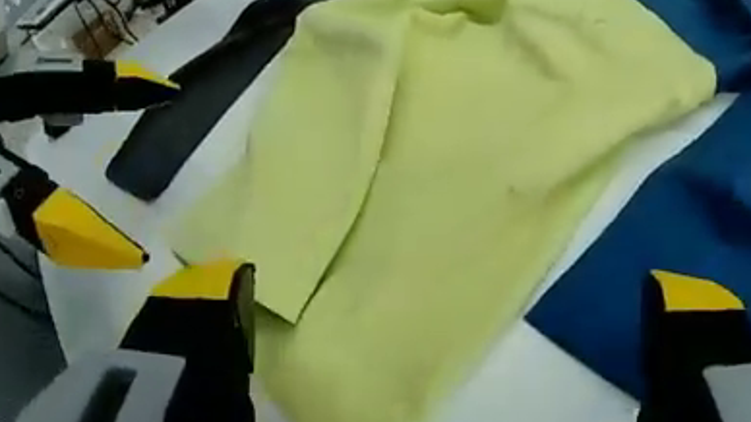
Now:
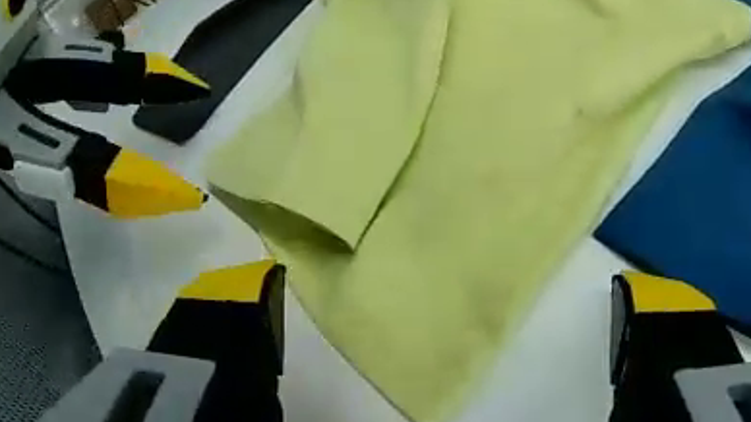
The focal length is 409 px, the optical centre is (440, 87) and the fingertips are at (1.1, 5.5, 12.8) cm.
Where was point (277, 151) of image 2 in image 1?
[229, 220]
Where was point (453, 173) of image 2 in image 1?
[393, 248]
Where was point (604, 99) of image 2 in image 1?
[550, 170]
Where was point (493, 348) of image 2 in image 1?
out of view
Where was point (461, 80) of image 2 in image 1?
[407, 150]
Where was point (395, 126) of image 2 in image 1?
[338, 200]
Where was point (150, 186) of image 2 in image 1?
[88, 237]
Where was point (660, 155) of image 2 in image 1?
[601, 234]
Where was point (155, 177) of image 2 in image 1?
[93, 227]
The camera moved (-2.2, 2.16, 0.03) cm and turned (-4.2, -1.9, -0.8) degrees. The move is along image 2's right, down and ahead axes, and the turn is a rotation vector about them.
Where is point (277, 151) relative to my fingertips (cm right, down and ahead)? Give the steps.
Match in image 1: (229, 220)
Lens distortion: too large to triangulate
Depth by eye ≈ 19.0 cm
Right of the camera ≈ -8.1 cm
Down from the camera ≈ 3.2 cm
Offset = (right, down, depth) - fingertips = (-8.1, 3.2, 19.0) - (1.1, 5.5, 12.8) = (-9.2, -2.3, 6.2) cm
Between the fingers? no
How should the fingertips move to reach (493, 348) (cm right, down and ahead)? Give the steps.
Match in image 1: out of view, so can't triangulate
Depth by eye ≈ 11.2 cm
Right of the camera ≈ 1.7 cm
Down from the camera ≈ 8.4 cm
Offset = (right, down, depth) - fingertips = (1.7, 8.4, 11.2) - (1.1, 5.5, 12.8) = (0.6, 2.9, -1.6) cm
Between the fingers? no
